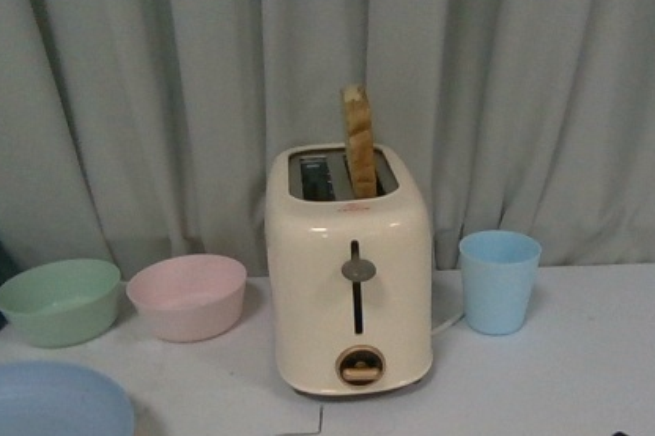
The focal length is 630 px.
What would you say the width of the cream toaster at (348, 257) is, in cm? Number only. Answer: 12.4
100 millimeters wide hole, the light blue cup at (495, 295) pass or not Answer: Yes.
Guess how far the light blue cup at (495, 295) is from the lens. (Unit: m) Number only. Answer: 0.586
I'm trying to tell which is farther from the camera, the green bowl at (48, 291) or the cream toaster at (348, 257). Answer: green bowl
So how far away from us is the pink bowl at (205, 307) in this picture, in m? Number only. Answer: 0.590
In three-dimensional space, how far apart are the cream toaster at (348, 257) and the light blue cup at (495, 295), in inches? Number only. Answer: 7.5
